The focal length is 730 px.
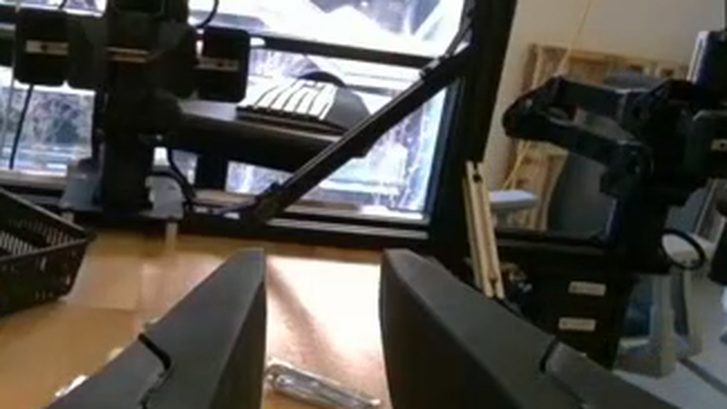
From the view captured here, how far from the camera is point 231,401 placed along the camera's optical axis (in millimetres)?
67

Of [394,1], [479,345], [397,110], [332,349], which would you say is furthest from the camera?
[394,1]

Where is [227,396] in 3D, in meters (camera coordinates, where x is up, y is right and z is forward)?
(-0.017, -0.013, 0.066)

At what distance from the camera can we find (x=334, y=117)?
1.104m

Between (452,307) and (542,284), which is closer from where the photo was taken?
(452,307)

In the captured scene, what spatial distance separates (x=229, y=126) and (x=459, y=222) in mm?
373

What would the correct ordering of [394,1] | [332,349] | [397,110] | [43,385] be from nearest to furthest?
1. [43,385]
2. [332,349]
3. [397,110]
4. [394,1]

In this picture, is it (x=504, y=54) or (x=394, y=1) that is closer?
(x=504, y=54)

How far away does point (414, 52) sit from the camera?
3160 millimetres

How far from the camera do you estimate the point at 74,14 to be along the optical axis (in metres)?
0.553

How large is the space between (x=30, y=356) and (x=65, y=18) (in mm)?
268

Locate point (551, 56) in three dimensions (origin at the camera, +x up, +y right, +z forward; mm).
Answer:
(571, 706, 2882)

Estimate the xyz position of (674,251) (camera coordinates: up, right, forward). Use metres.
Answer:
(-0.054, 0.369, 0.944)

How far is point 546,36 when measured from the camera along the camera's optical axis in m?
2.905

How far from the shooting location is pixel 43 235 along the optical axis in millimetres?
585

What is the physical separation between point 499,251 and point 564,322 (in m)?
0.115

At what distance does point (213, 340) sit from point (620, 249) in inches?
33.67

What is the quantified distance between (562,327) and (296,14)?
234.4cm

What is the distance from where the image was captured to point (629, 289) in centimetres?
88.2

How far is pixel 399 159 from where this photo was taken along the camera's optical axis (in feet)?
8.819

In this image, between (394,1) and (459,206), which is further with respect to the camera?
(394,1)

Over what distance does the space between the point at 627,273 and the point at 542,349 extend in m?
0.849

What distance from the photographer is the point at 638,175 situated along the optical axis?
2.687ft
